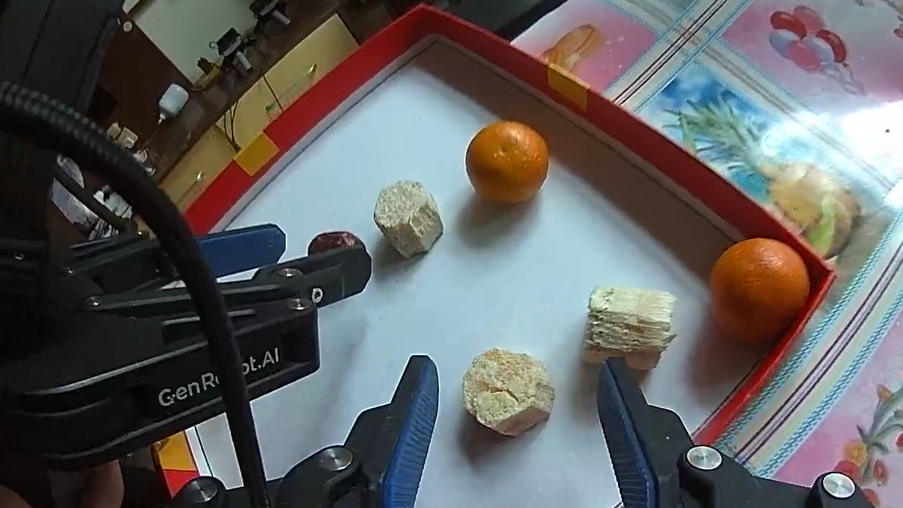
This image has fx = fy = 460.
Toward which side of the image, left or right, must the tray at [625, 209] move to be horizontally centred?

left

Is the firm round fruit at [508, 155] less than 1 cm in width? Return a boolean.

false

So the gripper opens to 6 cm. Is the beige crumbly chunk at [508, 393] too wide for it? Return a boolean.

false

